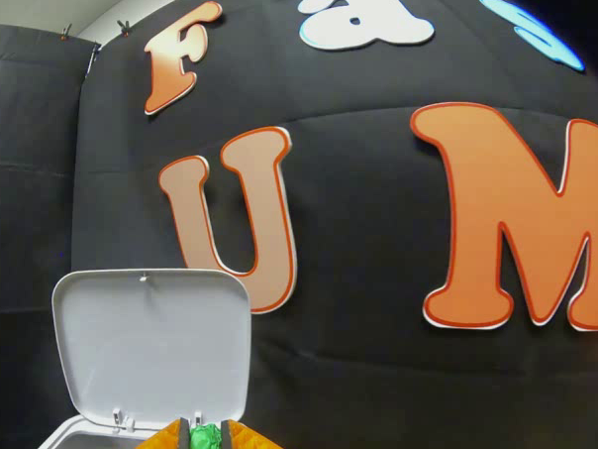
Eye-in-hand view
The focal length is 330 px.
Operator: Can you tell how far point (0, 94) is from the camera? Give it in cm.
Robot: 55.1 cm, roughly.
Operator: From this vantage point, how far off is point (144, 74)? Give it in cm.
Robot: It's 62.4 cm away.
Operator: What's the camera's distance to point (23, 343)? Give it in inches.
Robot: I'd say 19.0 in.
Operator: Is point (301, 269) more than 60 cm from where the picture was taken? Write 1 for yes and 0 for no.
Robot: 0
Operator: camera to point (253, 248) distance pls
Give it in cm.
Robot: About 48.0 cm.
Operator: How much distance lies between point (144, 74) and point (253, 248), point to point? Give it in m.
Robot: I'd say 0.551 m.
